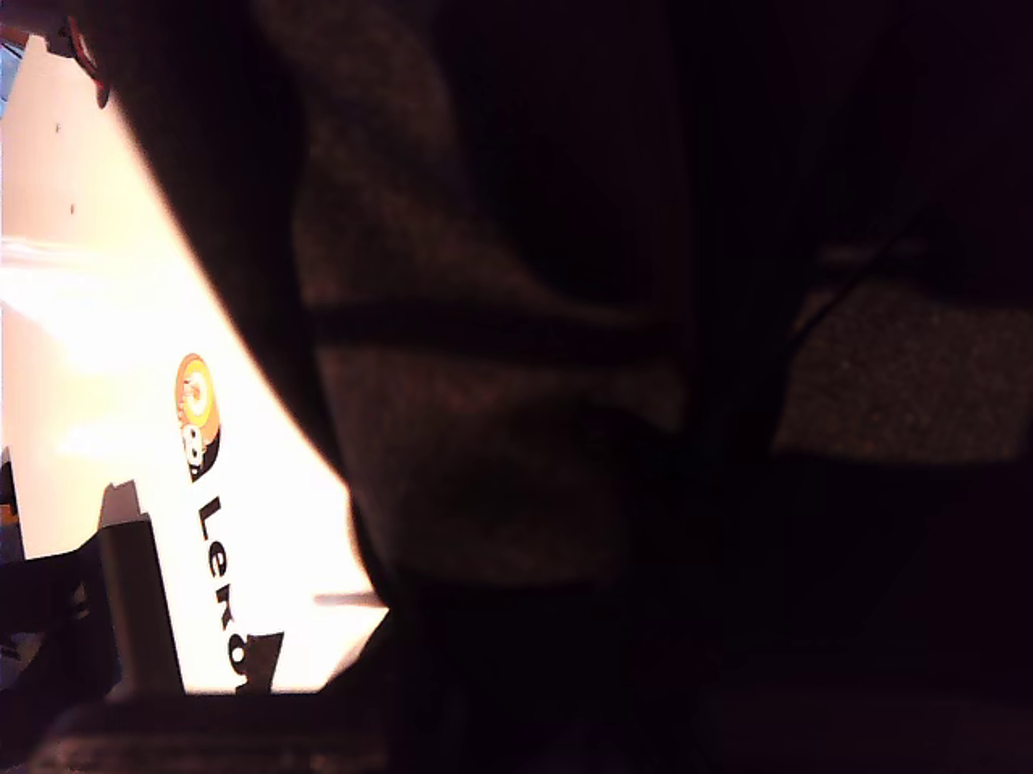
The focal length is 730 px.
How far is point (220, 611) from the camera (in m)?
0.285
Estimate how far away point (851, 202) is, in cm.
13.1
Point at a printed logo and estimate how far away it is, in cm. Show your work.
Location: (196, 391)
Edge pixels: (188, 357), (208, 470)
Size in the image = √((208 - 188)² + (470 - 357)²) = 115 px
True size ≈ 4.8 cm
Distance = focal length × true size / size in the image = 730 × 4.8 / 115 = 30.5 cm
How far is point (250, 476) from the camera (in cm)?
27.0
